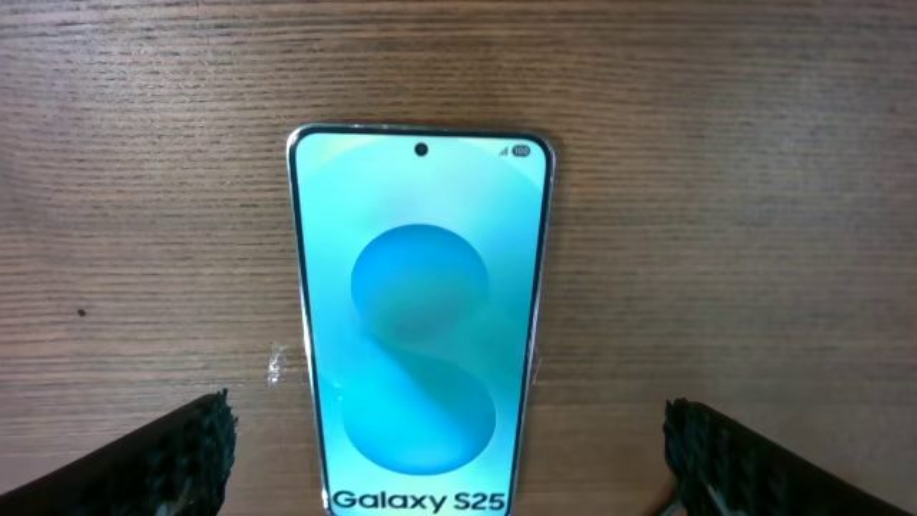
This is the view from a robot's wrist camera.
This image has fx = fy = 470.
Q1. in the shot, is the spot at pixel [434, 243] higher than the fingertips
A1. Yes.

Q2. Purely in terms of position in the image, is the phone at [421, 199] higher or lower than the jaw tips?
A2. Higher.

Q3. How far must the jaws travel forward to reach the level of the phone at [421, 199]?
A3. Roughly 2.0 inches.

